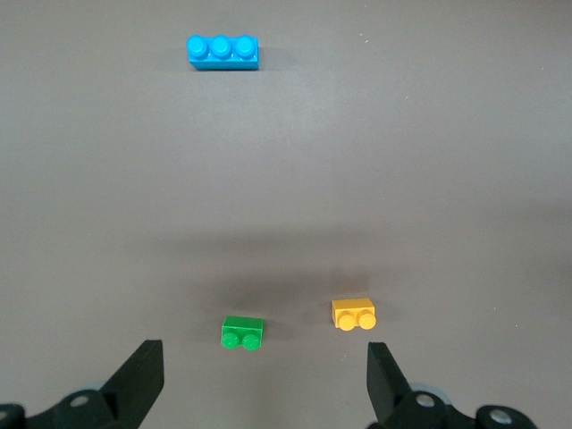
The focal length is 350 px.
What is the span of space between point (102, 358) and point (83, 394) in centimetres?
55.9

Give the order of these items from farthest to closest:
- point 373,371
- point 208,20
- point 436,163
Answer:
point 436,163 → point 208,20 → point 373,371

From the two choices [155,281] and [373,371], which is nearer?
[373,371]

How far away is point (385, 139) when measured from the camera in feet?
1.75

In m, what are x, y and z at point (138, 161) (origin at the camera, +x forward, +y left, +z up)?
(0.523, 0.227, 0.087)

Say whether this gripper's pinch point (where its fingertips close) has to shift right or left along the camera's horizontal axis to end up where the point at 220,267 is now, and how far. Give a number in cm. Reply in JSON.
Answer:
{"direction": "left", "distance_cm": 10.0}

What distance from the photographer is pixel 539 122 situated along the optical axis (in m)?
0.54

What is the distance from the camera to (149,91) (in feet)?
1.66

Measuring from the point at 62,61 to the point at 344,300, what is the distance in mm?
558

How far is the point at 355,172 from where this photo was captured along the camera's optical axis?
53.9cm

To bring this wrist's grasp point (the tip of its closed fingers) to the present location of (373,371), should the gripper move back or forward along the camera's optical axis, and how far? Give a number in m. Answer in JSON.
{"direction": "back", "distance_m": 0.026}

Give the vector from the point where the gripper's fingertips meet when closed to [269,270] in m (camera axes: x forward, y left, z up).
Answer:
(0.396, 0.021, -0.022)

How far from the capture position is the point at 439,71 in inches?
20.39

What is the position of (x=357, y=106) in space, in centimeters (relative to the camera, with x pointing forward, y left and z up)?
(52.2, -10.4, 16.9)

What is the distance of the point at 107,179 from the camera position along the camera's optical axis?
526 mm

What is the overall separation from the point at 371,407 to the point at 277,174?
0.44m

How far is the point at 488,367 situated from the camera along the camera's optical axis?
608 mm

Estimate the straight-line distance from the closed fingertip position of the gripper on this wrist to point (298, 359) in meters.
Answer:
0.46

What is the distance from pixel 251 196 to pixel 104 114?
0.815ft

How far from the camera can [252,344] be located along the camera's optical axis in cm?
52.3

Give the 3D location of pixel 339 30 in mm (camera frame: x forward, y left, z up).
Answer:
(503, -74, 274)

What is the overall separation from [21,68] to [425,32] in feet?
1.93

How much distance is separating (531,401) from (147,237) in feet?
2.40

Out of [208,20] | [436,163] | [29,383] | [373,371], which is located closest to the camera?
[373,371]

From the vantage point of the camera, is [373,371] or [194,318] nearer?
[373,371]

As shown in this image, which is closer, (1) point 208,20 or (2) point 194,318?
(1) point 208,20

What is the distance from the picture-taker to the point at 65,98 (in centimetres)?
50.4
